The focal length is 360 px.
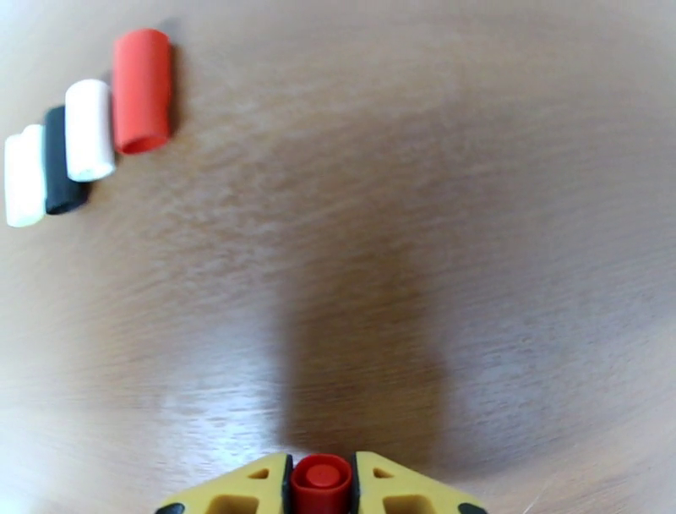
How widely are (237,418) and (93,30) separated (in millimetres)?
160

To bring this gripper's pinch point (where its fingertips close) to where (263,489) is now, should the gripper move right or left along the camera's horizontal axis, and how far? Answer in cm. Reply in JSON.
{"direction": "left", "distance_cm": 1.7}

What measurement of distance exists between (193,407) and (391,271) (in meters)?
0.074

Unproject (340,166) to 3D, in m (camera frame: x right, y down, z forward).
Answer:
(0.002, -0.029, 0.085)

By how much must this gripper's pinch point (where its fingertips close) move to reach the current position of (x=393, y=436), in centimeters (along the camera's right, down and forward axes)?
(1.6, -0.4, 0.6)

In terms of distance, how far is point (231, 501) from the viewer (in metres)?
0.066

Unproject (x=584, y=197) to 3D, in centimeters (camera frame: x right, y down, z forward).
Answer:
(7.1, -2.3, 7.7)

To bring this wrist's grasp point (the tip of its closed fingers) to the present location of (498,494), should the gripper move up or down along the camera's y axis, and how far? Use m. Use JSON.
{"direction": "down", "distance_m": 0.024}

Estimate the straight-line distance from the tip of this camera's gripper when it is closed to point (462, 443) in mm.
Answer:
37

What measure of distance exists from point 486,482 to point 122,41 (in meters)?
0.179

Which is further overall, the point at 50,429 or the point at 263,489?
the point at 50,429

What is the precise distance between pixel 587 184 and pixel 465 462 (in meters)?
0.090

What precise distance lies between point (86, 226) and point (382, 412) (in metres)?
0.112

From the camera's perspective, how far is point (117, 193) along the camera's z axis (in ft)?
0.312

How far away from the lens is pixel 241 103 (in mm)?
86

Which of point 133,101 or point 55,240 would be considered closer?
point 133,101

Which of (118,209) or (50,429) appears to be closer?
(118,209)

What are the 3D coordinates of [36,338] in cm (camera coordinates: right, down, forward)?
(-12.9, 2.5, 11.2)

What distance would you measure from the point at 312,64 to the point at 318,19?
1.6 cm

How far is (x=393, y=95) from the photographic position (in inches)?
3.17

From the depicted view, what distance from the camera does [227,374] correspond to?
0.099m

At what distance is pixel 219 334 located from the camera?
9.7 centimetres

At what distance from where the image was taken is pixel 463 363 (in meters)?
0.089

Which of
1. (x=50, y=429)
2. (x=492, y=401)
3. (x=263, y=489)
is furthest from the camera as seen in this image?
(x=50, y=429)

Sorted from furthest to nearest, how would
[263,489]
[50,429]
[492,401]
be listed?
[50,429]
[492,401]
[263,489]

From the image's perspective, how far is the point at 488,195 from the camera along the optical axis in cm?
8.1

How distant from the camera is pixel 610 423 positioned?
85mm
